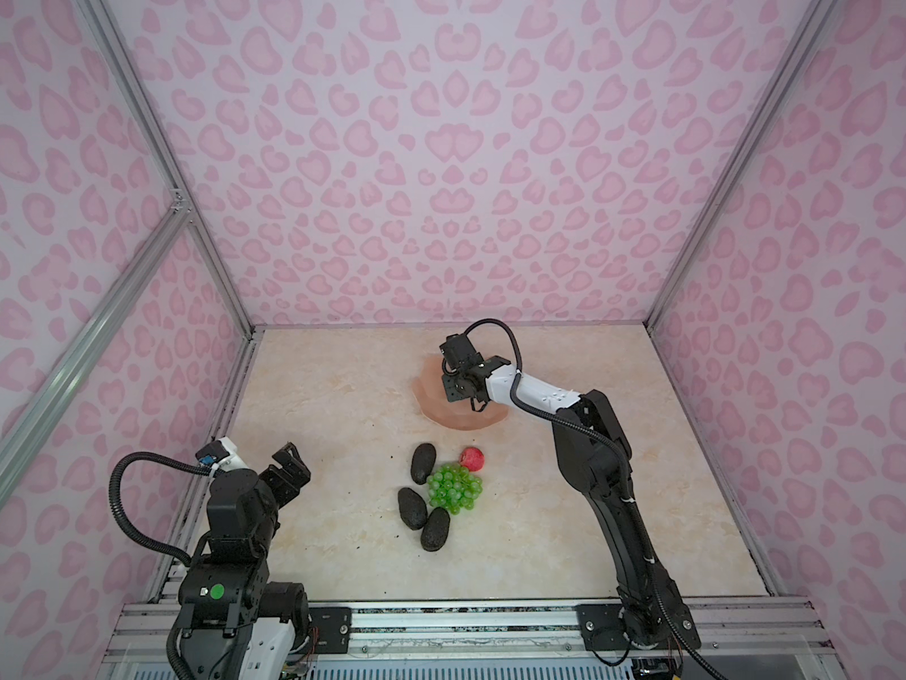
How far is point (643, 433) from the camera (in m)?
1.001
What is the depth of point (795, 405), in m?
0.800
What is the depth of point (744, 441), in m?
0.927
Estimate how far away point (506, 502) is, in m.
0.904
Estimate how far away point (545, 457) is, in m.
0.970
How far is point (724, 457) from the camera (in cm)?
98.9
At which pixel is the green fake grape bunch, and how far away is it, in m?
(452, 487), 0.860 m
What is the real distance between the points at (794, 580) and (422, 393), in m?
0.824
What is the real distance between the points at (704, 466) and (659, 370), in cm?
27.4
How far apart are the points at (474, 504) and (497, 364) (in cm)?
31.1
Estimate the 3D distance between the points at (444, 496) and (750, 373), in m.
0.711
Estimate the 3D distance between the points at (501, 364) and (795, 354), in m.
0.560
